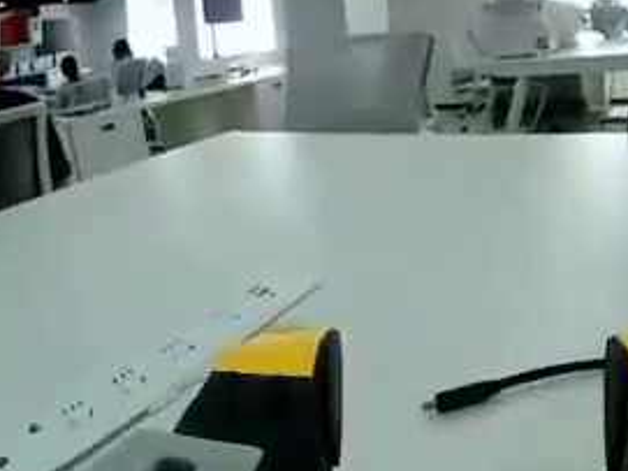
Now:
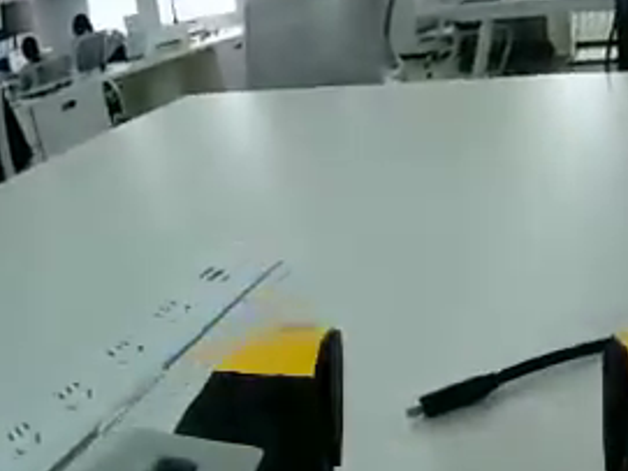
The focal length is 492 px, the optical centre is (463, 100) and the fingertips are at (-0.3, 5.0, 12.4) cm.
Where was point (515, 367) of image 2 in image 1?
[523, 374]
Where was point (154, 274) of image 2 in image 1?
[195, 291]
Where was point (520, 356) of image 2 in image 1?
[527, 367]
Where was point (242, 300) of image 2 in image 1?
[284, 313]
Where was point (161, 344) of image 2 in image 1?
[210, 345]
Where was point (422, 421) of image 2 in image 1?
[436, 415]
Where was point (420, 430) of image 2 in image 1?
[435, 422]
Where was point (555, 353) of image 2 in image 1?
[557, 366]
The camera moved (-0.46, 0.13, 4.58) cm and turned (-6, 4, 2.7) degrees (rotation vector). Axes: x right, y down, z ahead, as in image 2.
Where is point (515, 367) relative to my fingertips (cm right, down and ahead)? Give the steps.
In image 1: (523, 374)
Lens distortion: too large to triangulate
Estimated depth ≈ 17.7 cm
Right of the camera ≈ 2.1 cm
Down from the camera ≈ 10.8 cm
From the fingertips = (right, down, depth) - fingertips = (2.1, 10.8, 17.7) - (-0.3, 5.0, 12.4) = (2.4, 5.8, 5.3) cm
Is that point where the fingertips would close? no
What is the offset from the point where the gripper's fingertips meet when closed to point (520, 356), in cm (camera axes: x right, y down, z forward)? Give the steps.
In image 1: (527, 367)
Lens distortion: too large to triangulate
Estimated depth ≈ 19.3 cm
Right of the camera ≈ 2.5 cm
Down from the camera ≈ 11.1 cm
From the fingertips = (right, down, depth) - fingertips = (2.5, 11.1, 19.3) - (-0.3, 5.0, 12.4) = (2.8, 6.1, 6.9) cm
Is that point where the fingertips would close? no
